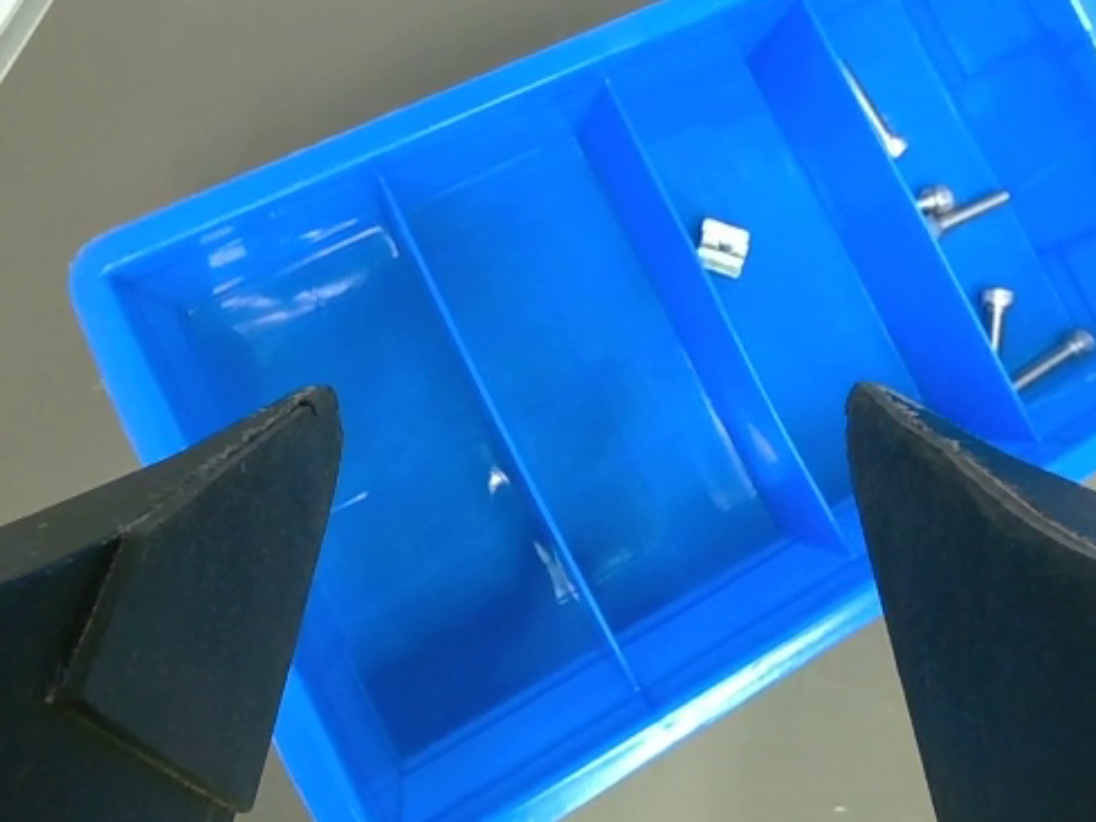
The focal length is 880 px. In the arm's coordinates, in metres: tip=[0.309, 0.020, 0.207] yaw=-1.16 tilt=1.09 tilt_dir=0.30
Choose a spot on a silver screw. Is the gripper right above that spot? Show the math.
Silver screw: at (1079, 342)
Where the gripper would land: (507, 438)
Error right in the picture ≈ 0.246 m
Error up in the picture ≈ 0.043 m
Picture right, in the arm's axes = (cos(yaw), sin(yaw)) = (cos(-1.16), sin(-1.16)) = (0.399, -0.917)
Picture up, in the arm's axes = (-sin(yaw), cos(yaw)) = (0.917, 0.399)
Move = error right × picture right + error up × picture up = 0.246 × (0.399, -0.917) + 0.043 × (0.917, 0.399) = (0.138, -0.208) m
Target = tip + move = (0.309, 0.020) + (0.138, -0.208) = (0.447, -0.188) m
Length of the move = √(0.138² + (-0.208)²) = 0.250 m
Lined up (within 0.02 m)? 0.250 ≥ 0.02, so no
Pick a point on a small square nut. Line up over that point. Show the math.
Small square nut: at (724, 241)
Where the gripper would land: (507, 438)
Error right in the picture ≈ 0.088 m
Error up in the picture ≈ 0.080 m
Picture right, in the arm's axes = (cos(yaw), sin(yaw)) = (cos(-1.16), sin(-1.16)) = (0.399, -0.917)
Picture up, in the arm's axes = (-sin(yaw), cos(yaw)) = (0.917, 0.399)
Move = error right × picture right + error up × picture up = 0.088 × (0.399, -0.917) + 0.080 × (0.917, 0.399) = (0.108, -0.049) m
Target = tip + move = (0.309, 0.020) + (0.108, -0.049) = (0.417, -0.029) m
Length of the move = √(0.108² + (-0.049)²) = 0.119 m
Lined up already (within 0.02 m)? 0.119 ≥ 0.02, so no
